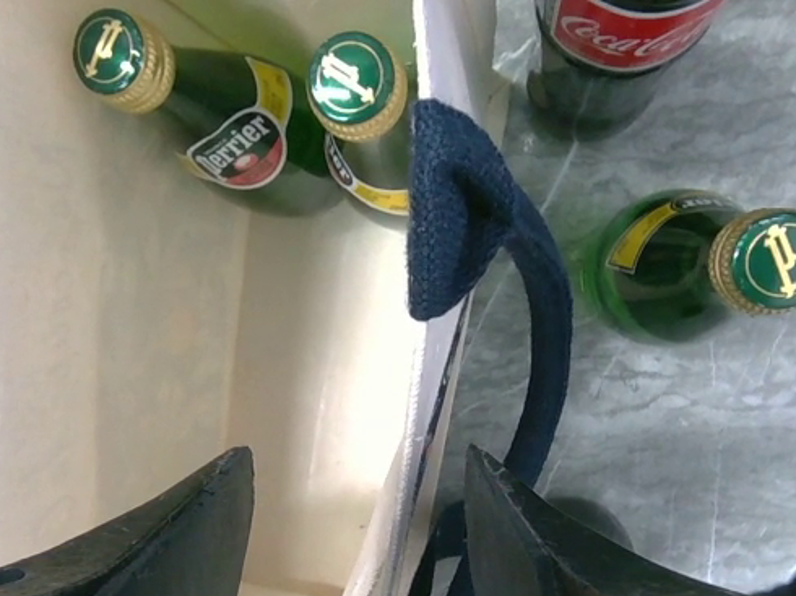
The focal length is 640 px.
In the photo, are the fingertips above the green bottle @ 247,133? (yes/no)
no
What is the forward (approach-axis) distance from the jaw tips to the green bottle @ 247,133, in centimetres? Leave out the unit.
15.6
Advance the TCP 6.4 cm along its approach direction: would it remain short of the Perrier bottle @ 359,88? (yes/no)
yes
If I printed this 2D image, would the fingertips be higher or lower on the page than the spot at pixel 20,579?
higher
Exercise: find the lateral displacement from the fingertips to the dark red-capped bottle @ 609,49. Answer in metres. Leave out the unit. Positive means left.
-0.080
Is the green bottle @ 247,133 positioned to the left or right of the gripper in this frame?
left
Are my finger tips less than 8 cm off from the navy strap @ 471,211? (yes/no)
yes
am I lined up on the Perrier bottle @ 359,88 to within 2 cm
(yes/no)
no
